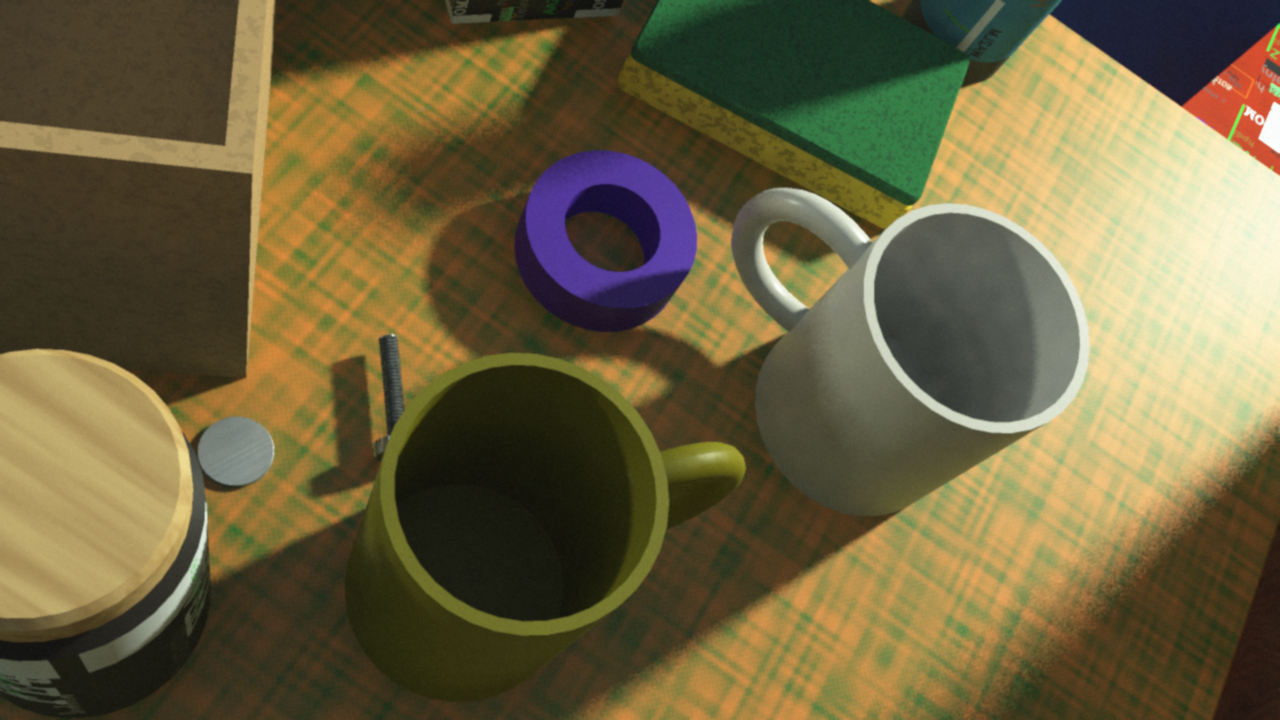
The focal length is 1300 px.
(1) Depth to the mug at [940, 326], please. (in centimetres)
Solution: I'd estimate 43.0 centimetres.
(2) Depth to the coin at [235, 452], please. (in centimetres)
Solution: I'd estimate 37.3 centimetres.
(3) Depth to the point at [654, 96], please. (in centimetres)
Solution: I'd estimate 45.6 centimetres.
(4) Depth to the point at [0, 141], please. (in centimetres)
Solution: I'd estimate 26.5 centimetres.
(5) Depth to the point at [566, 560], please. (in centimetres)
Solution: I'd estimate 37.8 centimetres.
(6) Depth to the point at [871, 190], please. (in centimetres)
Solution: I'd estimate 45.5 centimetres.
